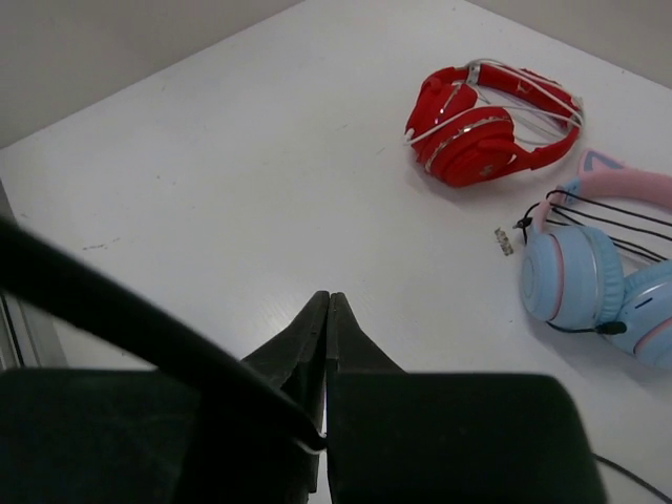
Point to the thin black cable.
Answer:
(138,316)

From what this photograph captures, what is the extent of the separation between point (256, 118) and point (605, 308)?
0.440 metres

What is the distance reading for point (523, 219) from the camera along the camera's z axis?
0.376 meters

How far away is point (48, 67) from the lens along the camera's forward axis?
53.5 centimetres

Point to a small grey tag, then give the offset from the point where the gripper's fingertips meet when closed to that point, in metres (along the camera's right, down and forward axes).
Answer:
[504,242], offset (0.157, -0.026, 0.240)

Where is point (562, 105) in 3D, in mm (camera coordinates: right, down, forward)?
(234, -155, 440)

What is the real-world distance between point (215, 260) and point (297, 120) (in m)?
0.217

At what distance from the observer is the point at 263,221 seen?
0.436 metres

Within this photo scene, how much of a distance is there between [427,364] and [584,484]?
1.044ft

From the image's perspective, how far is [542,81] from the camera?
45.8 centimetres

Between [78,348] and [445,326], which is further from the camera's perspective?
[78,348]

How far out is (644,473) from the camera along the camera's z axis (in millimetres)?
277

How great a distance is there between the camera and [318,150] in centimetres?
48.6

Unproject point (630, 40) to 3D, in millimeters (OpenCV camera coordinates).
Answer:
(340, -249, 486)

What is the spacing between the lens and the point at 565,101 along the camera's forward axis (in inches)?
17.47

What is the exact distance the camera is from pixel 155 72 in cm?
61.9

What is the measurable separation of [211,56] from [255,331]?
468 mm

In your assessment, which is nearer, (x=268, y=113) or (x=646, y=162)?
(x=646, y=162)

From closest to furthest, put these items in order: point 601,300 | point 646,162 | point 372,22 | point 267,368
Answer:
point 267,368, point 601,300, point 646,162, point 372,22
